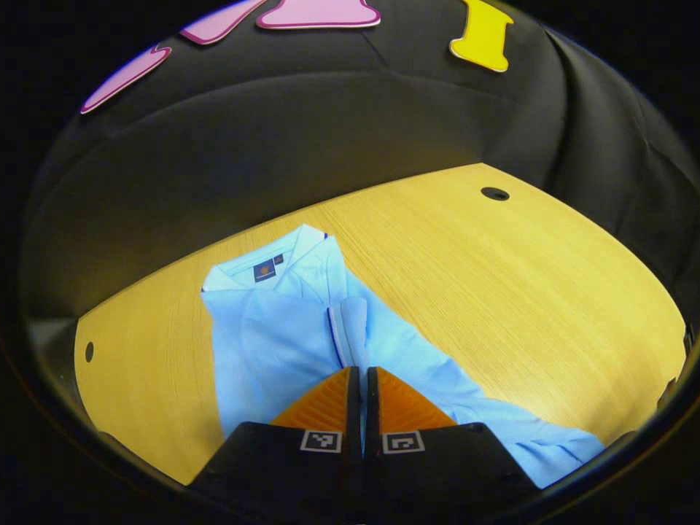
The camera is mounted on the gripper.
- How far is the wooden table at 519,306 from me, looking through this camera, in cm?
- 18.8 centimetres.
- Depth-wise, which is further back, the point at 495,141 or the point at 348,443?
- The point at 495,141.
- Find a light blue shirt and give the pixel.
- 279,343
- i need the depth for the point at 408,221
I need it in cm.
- 31.2 centimetres.
